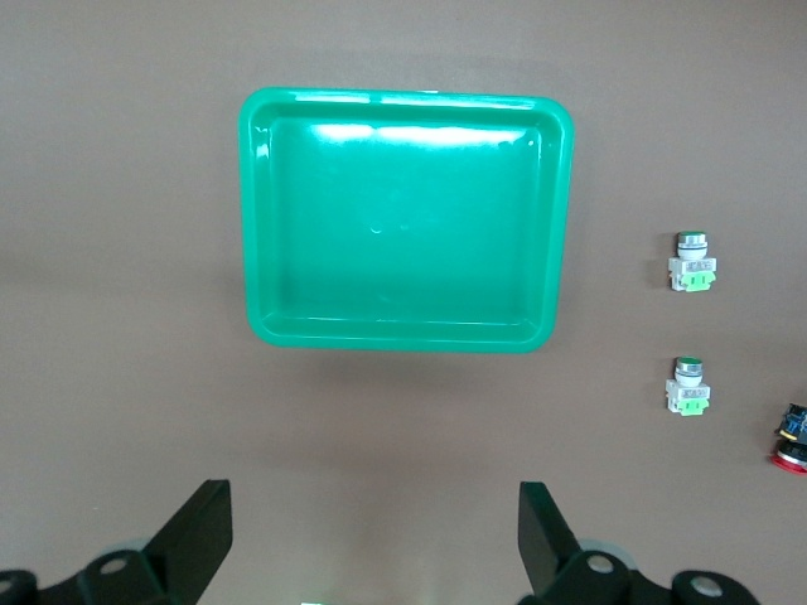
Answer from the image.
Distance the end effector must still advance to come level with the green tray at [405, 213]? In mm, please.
Roughly 374 millimetres.

